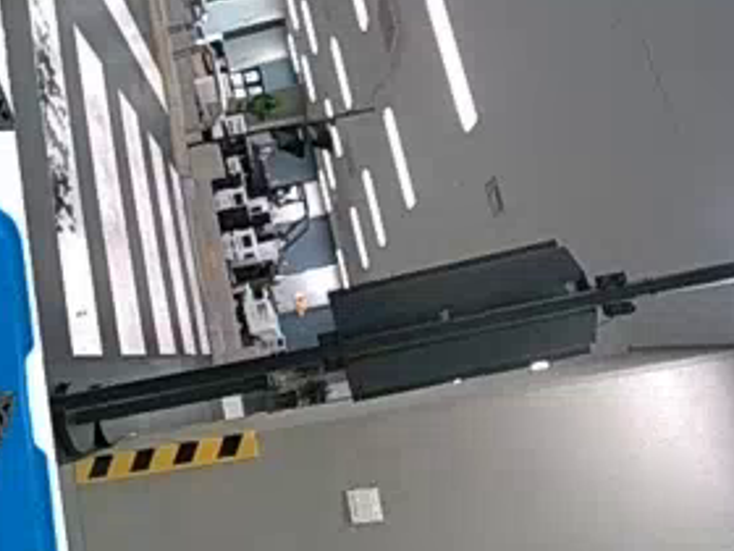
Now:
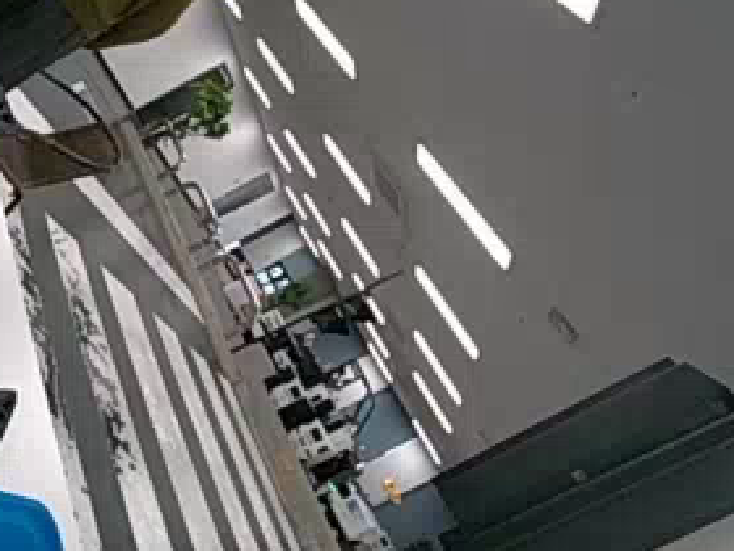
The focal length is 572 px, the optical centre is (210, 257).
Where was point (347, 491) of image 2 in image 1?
[260, 295]
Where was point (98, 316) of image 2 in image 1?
[62, 78]
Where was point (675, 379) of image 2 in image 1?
[549, 258]
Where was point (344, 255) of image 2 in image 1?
[323, 78]
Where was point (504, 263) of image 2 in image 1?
[468, 126]
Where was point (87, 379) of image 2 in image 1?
[43, 139]
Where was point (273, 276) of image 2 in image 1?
[248, 81]
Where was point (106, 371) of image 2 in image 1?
[61, 135]
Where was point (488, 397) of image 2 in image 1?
[407, 245]
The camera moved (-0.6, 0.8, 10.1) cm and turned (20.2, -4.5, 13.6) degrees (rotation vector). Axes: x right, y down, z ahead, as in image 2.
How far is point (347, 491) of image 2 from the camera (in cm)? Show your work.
Match in image 1: (260, 295)
Lens distortion: small
Corrected for the turn = (260, 295) rotated by (-20.2, 4.5, -13.6) degrees = (346, 491)
Parallax in x = 346 − 347 = -1 px, too small to triangulate
Depth by eye ≈ 911.8 cm
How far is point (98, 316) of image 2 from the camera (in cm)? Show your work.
Match in image 1: (62, 78)
Lens distortion: small
Corrected for the turn = (62, 78) rotated by (-20.2, 4.5, -13.6) degrees = (101, 317)
Parallax in x = 101 − 98 = 3 px, too small to triangulate
Depth by eye ≈ 346.1 cm
